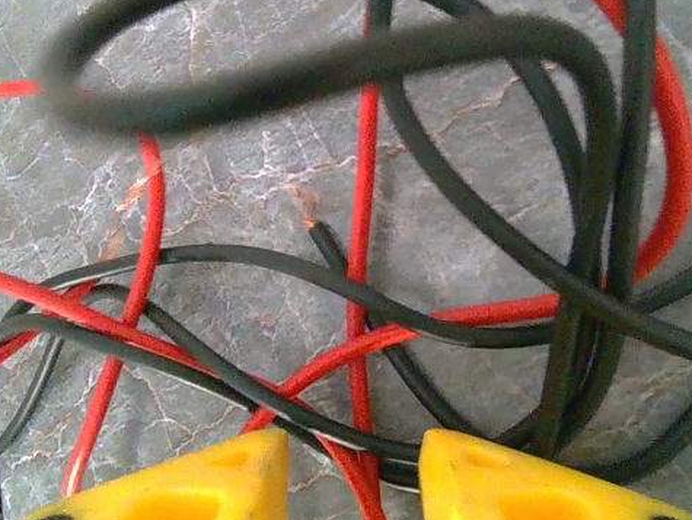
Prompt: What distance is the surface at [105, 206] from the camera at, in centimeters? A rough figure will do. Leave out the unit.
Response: 14

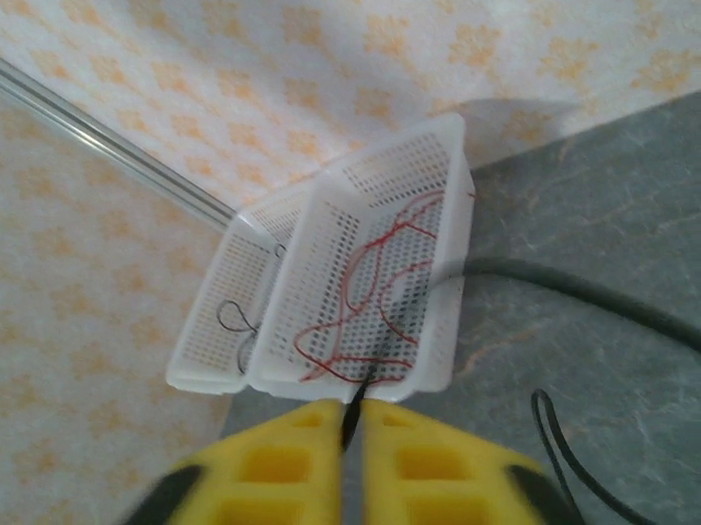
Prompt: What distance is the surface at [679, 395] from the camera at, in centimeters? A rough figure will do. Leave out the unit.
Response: 32

